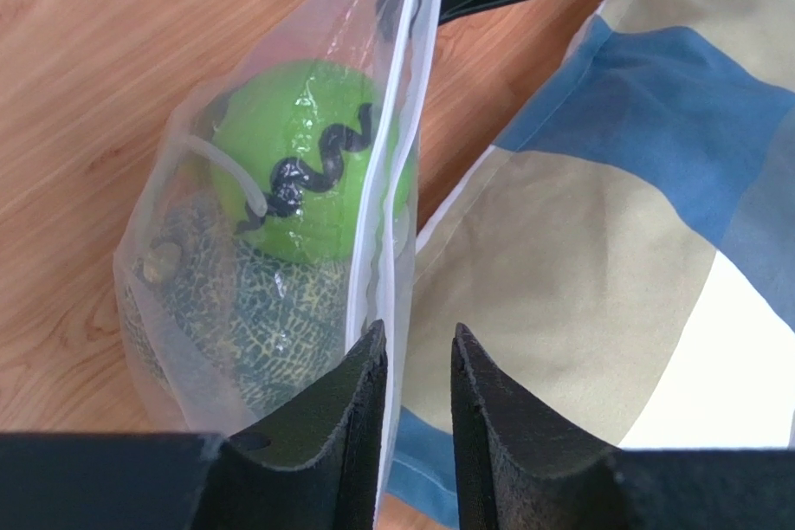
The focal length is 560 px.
Best lateral move for the gripper to clear the bag at pixel x=265, y=251: right.
Answer: to be horizontally centred in the photo, the netted grey-green melon at pixel x=250, y=306 moves right.
To avoid the green ball at pixel x=307, y=95, the gripper should sidestep right.
Looking at the image, the netted grey-green melon at pixel x=250, y=306 is positioned relative to the green ball at pixel x=307, y=95 in this vertical direction: down.
